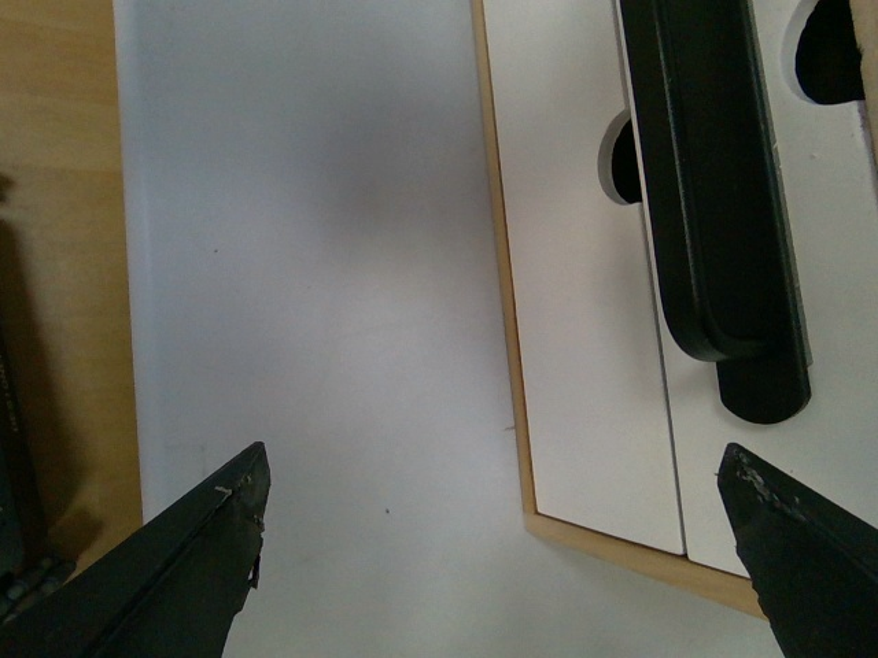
If I wanted my jaws lined up with the handle at x=715, y=192, how far would I slide sideways? Right: 76 millimetres.
How far back from the lens is the handle at x=715, y=192? 165 millimetres.
Along the tool's up/down axis, how far is the handle at x=715, y=192 from the gripper's pointing line? Up: 25 millimetres.
